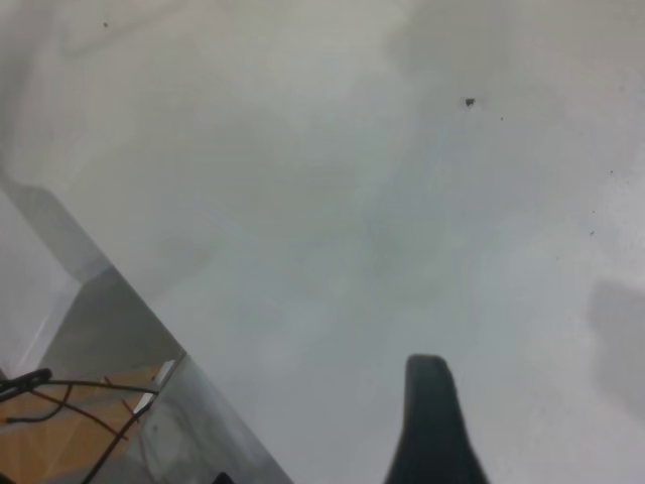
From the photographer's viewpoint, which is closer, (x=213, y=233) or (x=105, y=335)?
(x=213, y=233)

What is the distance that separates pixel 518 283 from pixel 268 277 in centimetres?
15.2

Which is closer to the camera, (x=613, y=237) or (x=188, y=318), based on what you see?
(x=613, y=237)

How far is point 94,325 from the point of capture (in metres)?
1.175

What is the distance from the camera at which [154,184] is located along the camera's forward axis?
1.425 feet

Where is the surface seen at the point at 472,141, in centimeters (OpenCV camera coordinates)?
(8.0, -5.5, 31.8)

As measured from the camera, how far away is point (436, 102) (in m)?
0.328

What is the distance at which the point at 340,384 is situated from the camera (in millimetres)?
357

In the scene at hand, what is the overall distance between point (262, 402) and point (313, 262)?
0.314 ft

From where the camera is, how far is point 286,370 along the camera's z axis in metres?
0.376

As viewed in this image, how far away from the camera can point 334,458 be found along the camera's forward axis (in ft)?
1.176

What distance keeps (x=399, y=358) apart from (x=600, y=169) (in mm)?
139

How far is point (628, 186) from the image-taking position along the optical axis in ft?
0.921

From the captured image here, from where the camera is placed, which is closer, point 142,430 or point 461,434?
point 461,434

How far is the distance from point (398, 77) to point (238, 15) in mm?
124

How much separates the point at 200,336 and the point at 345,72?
0.641 ft

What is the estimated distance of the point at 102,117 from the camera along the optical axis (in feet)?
1.516

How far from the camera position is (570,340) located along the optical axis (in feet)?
0.960

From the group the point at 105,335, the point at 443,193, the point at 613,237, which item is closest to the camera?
the point at 613,237

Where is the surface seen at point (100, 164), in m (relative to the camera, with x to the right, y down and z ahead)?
(-0.163, -0.062, 0.463)

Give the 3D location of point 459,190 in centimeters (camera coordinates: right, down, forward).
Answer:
(7.4, -3.0, 32.1)

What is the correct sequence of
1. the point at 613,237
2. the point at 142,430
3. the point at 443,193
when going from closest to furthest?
the point at 613,237
the point at 443,193
the point at 142,430

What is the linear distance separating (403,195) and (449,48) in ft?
0.262
